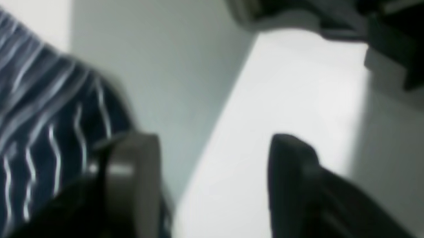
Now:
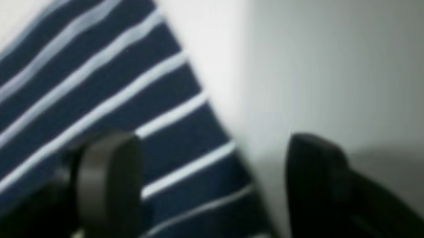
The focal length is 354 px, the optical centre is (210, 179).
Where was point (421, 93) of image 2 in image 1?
[131, 99]
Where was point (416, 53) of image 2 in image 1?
[129, 85]
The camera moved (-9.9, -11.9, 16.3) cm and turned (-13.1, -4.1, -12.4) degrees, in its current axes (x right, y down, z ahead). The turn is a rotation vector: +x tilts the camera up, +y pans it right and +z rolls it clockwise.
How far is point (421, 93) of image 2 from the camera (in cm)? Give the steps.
Match in image 1: (131, 99)
Lens distortion: small
Without the rotation = (131, 99) rotated by (13.1, 4.1, 12.4) degrees = (181, -4)
Disparity in x = 181 - 421 = -240 px
Pixels from centre = 181 - 210 = -29 px
Depth = (focal length × move right - pixels from centre × move ahead) / disparity = (354 × (-9.9) - (-29) × 16.3) / (-240) = (-3504.6 - (-472.7)) / (-240) = -3031.9 / (-240) = 12.6 cm
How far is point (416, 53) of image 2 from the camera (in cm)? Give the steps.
Match in image 1: (129, 85)
Lens distortion: small
Without the rotation = (129, 85) rotated by (13.1, 4.1, 12.4) degrees = (182, -21)
Disparity in x = 182 - 416 = -234 px
Pixels from centre = 182 - 210 = -28 px
Depth = (focal length × move right - pixels from centre × move ahead) / disparity = (354 × (-9.9) - (-28) × 16.3) / (-234) = (-3504.6 - (-456.4)) / (-234) = -3048.2 / (-234) = 13.0 cm
